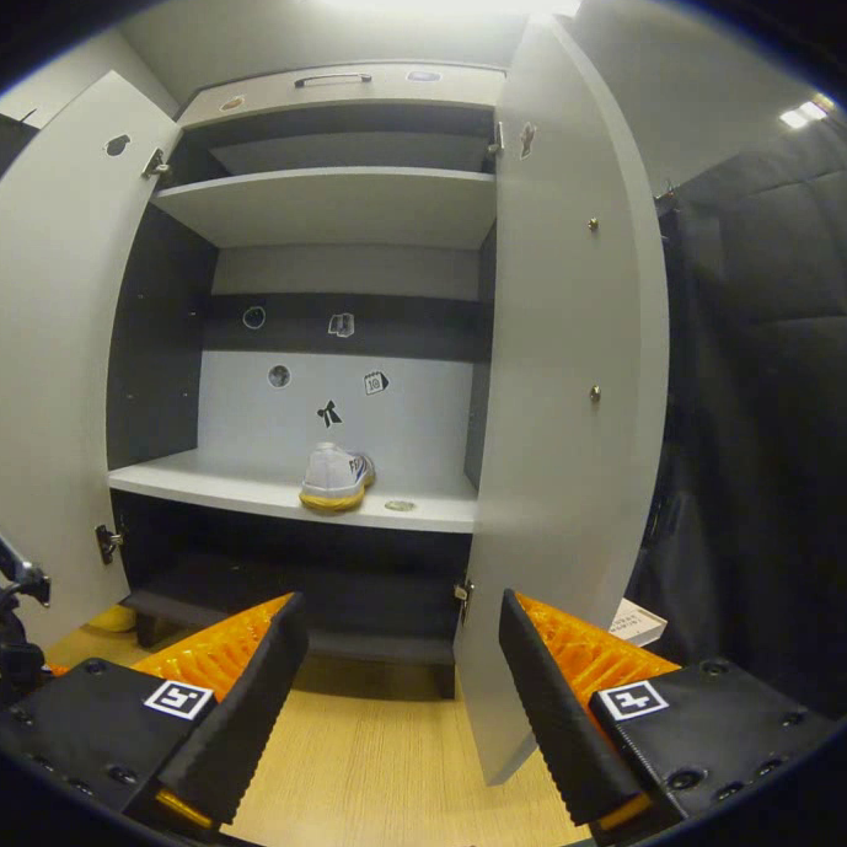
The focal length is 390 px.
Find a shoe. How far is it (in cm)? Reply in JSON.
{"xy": [341, 473], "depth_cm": 38.4}
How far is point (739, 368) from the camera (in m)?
0.64
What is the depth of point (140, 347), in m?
0.45
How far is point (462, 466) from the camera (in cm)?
67.2
